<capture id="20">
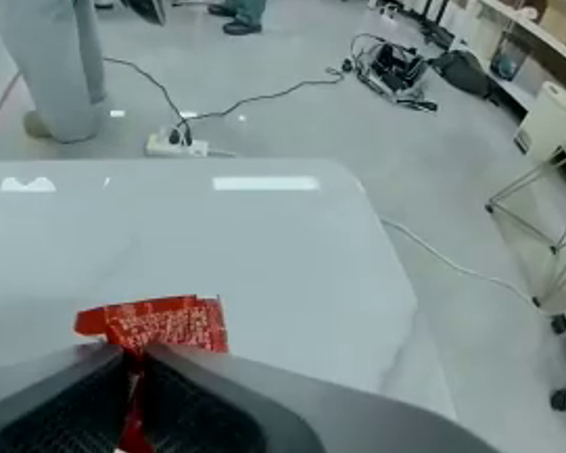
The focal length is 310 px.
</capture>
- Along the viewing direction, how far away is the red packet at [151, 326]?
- 4.2 inches
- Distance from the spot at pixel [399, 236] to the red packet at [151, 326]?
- 42.0 inches
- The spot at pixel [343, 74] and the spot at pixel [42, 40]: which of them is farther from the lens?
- the spot at pixel [343, 74]
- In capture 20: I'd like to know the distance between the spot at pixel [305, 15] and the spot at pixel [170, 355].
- 108.9 inches
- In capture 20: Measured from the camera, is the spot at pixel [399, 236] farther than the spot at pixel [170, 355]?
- yes
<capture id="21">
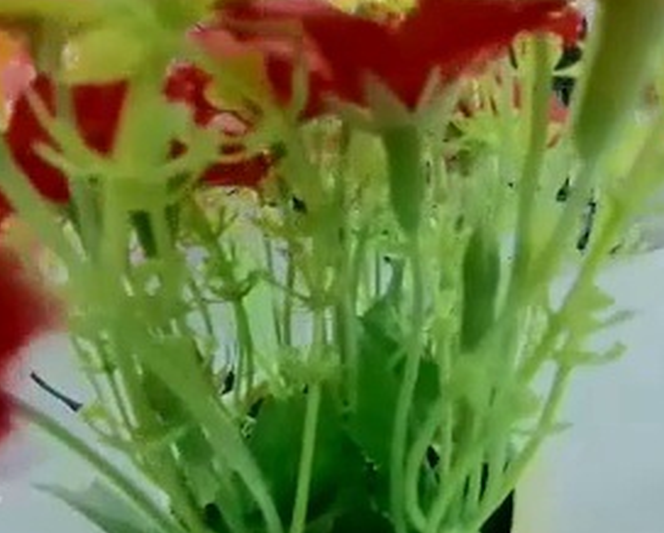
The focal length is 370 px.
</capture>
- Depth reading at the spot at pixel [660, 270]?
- 12.8 inches
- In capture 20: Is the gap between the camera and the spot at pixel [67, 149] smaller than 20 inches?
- no
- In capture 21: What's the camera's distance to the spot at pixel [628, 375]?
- 7.2 inches
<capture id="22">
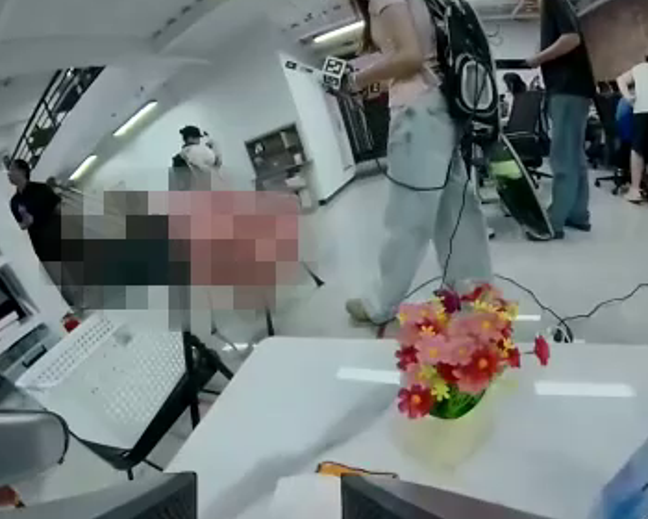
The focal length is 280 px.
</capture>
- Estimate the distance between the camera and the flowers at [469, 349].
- 8.8 inches
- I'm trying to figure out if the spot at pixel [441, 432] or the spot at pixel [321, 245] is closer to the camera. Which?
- the spot at pixel [441, 432]
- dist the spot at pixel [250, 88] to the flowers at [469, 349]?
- 187.1 inches
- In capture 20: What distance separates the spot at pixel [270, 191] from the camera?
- 14.6 inches
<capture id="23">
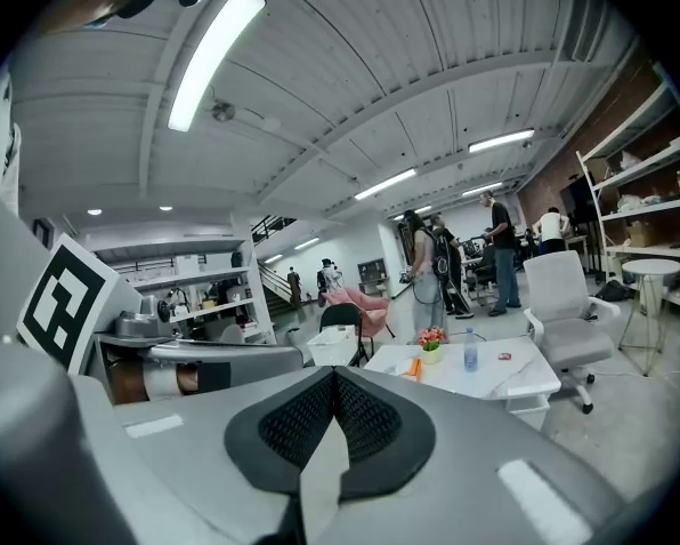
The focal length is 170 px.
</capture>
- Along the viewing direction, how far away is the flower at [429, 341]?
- 32.7 inches
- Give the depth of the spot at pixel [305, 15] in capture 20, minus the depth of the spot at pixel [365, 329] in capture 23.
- 12.1 inches
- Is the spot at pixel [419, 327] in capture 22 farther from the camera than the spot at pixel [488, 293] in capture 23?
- no
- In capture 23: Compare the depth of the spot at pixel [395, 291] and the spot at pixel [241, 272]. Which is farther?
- the spot at pixel [395, 291]
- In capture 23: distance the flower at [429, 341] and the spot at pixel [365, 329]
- 47.6 inches
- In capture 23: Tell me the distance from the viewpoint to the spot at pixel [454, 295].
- 90.1 inches
